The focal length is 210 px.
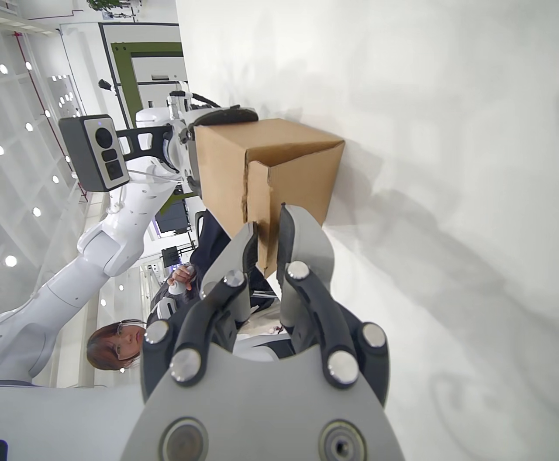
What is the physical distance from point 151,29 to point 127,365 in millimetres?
1648

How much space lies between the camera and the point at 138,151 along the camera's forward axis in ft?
0.767

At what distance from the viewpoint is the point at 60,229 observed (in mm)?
4472

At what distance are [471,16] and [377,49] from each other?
0.044m

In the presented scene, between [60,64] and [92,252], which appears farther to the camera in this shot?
[60,64]

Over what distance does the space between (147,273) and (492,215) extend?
6373mm

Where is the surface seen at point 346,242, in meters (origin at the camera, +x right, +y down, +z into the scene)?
(0.060, 0.021, 0.172)

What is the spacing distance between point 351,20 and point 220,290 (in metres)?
0.158

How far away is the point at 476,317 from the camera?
0.095 metres

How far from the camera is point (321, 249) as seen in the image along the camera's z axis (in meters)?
0.092

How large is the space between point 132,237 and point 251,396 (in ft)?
1.485

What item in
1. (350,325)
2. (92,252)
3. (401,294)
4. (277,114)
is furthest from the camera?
(92,252)

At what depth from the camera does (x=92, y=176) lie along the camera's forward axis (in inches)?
6.77

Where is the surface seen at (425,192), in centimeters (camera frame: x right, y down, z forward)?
(7.9, -1.3, 10.5)

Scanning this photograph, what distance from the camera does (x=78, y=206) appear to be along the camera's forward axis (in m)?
5.312

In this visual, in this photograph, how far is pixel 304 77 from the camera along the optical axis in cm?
15.9

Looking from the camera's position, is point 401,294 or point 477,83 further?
point 401,294

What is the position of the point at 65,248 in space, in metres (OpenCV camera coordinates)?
(-4.796, 0.753, 4.481)

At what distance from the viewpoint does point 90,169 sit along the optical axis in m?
0.169

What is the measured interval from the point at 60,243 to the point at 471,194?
21.462 ft

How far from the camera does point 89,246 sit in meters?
0.402

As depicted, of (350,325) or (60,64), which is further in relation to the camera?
(60,64)

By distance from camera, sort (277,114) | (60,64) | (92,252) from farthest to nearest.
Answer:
1. (60,64)
2. (92,252)
3. (277,114)
